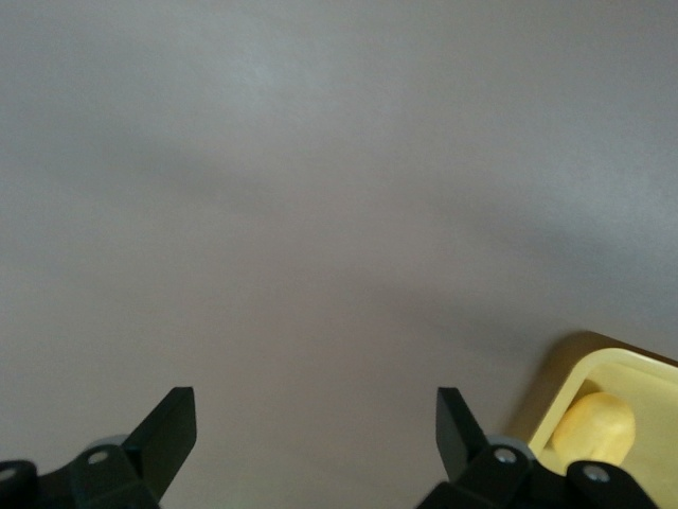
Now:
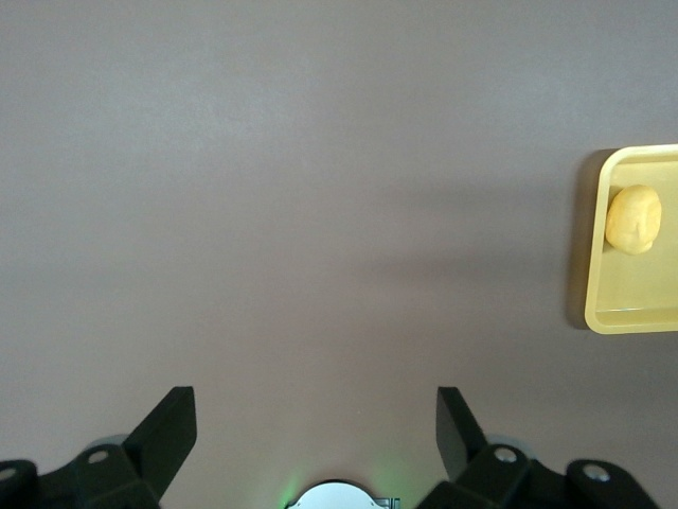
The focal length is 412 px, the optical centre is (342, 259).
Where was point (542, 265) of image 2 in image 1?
hidden
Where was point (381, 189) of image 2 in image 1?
[303, 265]
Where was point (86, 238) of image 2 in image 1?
out of view
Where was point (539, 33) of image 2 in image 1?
[573, 158]
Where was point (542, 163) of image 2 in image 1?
[512, 318]
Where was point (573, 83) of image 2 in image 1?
[591, 238]
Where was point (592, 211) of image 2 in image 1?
[550, 397]
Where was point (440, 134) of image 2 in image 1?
[398, 230]
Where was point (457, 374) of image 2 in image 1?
[319, 503]
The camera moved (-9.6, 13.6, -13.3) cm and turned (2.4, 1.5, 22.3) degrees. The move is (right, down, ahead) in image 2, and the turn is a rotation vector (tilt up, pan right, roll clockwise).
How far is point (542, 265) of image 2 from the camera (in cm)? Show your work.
In image 1: hidden, so can't triangulate
Depth by eye ≈ 57.9 cm
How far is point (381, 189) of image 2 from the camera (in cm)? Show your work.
In image 1: (303, 265)
Lens distortion: small
Without the rotation = (303, 265) rotated by (-2.4, -1.5, -22.3) degrees = (301, 298)
Disparity in y = 298 − 189 = 109 px
Pixels from centre = 298 − 259 = 39 px
Depth = (focal length × move down − pixels from centre × move ahead) ÷ disparity = (412 × 13.6 − 39 × (-13.3)) ÷ 109 = (5603.2 − (-518.7)) ÷ 109 = 6121.9 ÷ 109 = 56.2 cm
